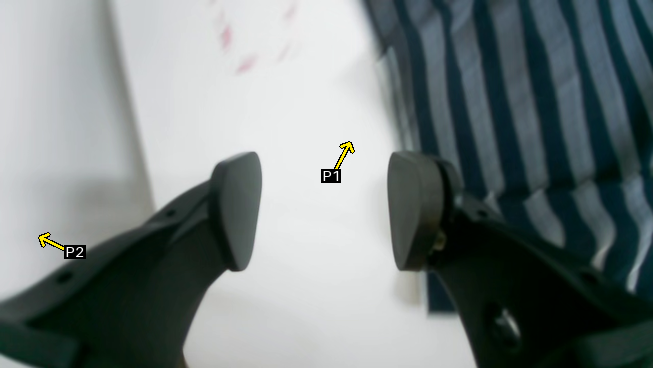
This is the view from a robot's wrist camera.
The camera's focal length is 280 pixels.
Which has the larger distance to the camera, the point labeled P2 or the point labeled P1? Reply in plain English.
Farther: the point labeled P2
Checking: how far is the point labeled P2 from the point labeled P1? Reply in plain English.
Approximately 16.8 inches.
